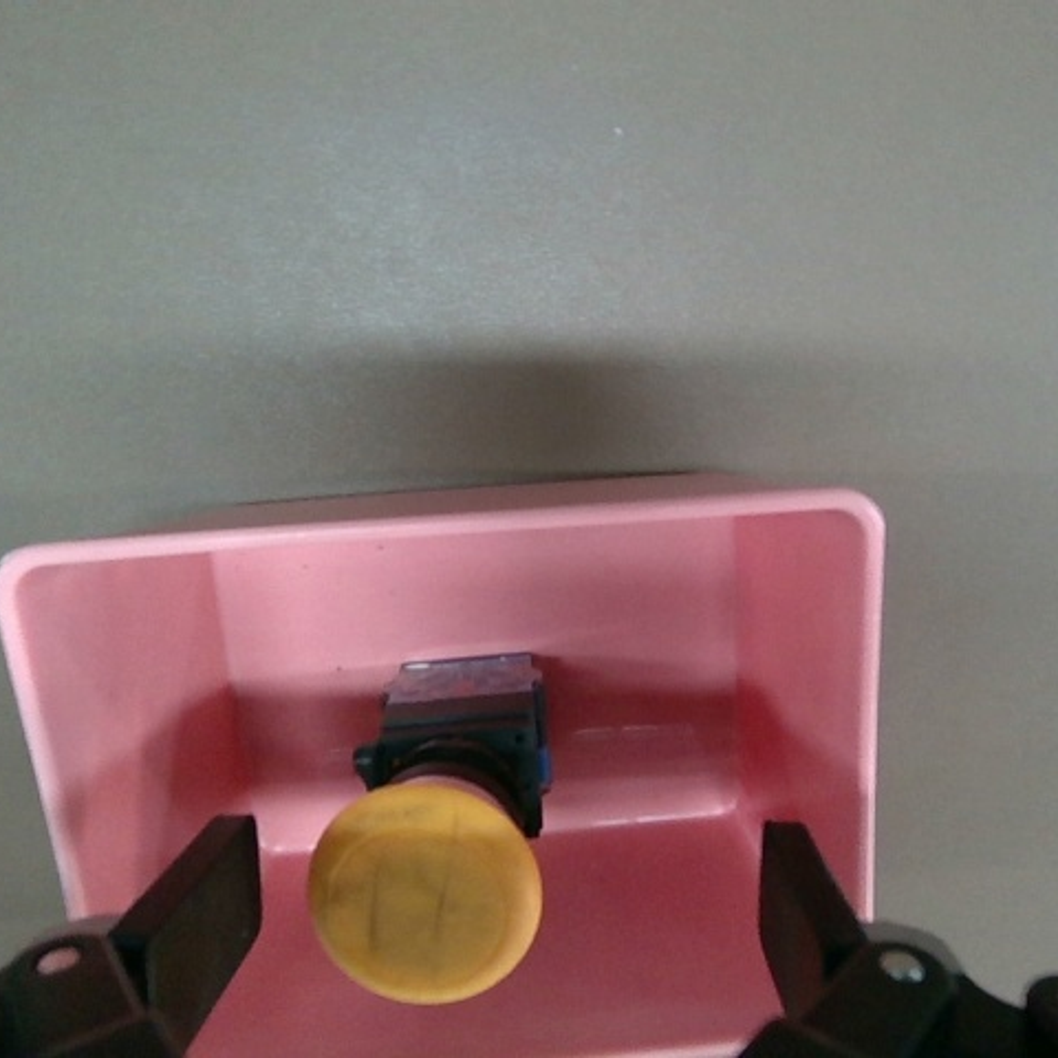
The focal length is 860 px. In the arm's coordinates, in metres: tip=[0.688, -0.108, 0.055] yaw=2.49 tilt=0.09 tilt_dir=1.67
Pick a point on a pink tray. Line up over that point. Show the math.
Pink tray: at (106, 662)
Where the gripper would land: (518, 842)
Gap right in the image ≈ -0.073 m
Gap up in the image ≈ 0.038 m
Image right, in the arm's axes = (cos(yaw), sin(yaw)) = (cos(2.49), sin(2.49)) = (-0.795, 0.606)
Image up, in the arm's axes = (-sin(yaw), cos(yaw)) = (-0.606, -0.795)
Move = gap right · image right + gap up · image up = -0.073 · (-0.795, 0.606) + 0.038 · (-0.606, -0.795) = (0.035, -0.074) m
Goal = tip + move = (0.688, -0.108) + (0.035, -0.074) = (0.723, -0.182) m
Length of the move = √(0.035² + (-0.074)²) = 0.082 m
Already lined up (within 0.02 m)? 0.082 ≥ 0.02, so no
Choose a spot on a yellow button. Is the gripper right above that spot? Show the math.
Yellow button: at (424, 893)
Where the gripper would land: (518, 842)
Gap right in the image ≈ -0.014 m
Gap up in the image ≈ 0.009 m, after correcting for the viewing angle (in raw pixels, the point is below the landing spot)
Image right, in the arm's axes = (cos(yaw), sin(yaw)) = (cos(2.49), sin(2.49)) = (-0.795, 0.606)
Image up, in the arm's axes = (-sin(yaw), cos(yaw)) = (-0.606, -0.795)
Move = gap right · image right + gap up · image up = -0.014 · (-0.795, 0.606) + 0.009 · (-0.606, -0.795) = (0.006, -0.016) m
Goal = tip + move = (0.688, -0.108) + (0.006, -0.016) = (0.694, -0.124) m
Length of the move = √(0.006² + (-0.016)²) = 0.017 m
Lined up (within 0.02 m)? 0.017 < 0.02, so yes
